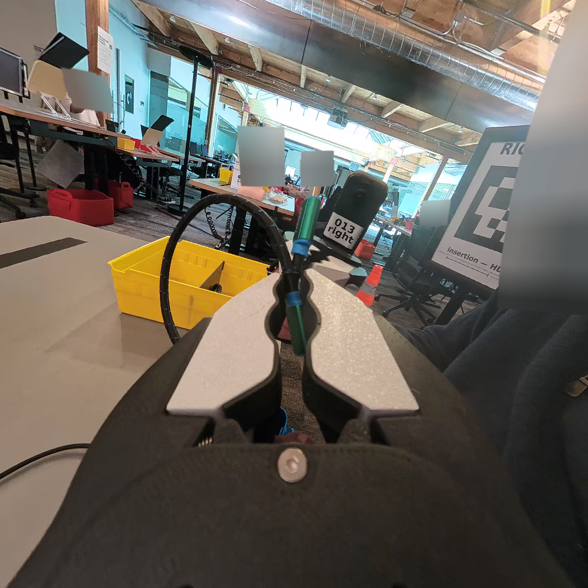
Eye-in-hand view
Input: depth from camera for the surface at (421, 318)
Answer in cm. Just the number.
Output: 265.7
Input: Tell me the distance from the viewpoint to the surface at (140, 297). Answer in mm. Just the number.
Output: 443
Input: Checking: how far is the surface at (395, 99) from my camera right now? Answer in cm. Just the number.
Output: 354.6
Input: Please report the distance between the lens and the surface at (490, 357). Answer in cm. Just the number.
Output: 26.8
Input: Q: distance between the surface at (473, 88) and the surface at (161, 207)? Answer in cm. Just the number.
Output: 478.3
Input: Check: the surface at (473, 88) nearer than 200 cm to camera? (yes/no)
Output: no
